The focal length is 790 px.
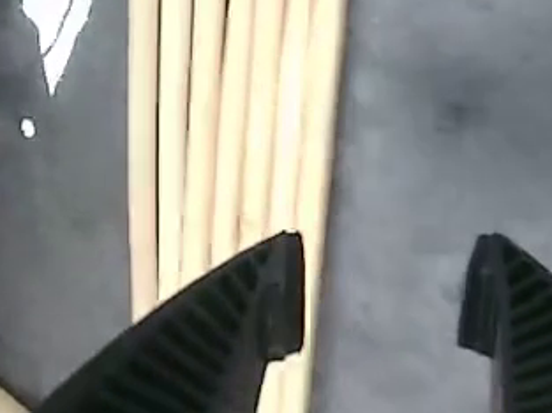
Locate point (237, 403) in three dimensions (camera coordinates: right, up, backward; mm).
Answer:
(-5, -25, -104)

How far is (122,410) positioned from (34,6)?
0.084 m

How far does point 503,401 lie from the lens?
0.093 metres

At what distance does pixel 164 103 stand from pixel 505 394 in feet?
0.278

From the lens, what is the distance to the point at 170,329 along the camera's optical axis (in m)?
0.108

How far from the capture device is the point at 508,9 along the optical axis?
136 mm

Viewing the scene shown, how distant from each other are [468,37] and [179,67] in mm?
53

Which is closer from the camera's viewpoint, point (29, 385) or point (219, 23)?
point (219, 23)

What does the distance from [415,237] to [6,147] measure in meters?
0.082

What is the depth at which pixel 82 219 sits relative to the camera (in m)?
0.165

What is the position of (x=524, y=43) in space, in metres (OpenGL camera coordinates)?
(0.045, 0.029, -0.138)

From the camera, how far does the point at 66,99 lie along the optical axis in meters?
0.155

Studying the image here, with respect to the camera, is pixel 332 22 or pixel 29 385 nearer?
pixel 332 22

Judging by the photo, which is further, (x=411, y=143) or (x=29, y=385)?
(x=29, y=385)

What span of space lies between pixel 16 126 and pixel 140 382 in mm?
77

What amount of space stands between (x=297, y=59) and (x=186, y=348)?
61 mm

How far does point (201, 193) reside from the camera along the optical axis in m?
0.157

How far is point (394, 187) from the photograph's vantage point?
0.505 ft

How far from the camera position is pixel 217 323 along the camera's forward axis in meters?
0.111

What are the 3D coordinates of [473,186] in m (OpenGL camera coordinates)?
(0.038, 0.004, -0.151)

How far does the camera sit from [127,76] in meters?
0.151
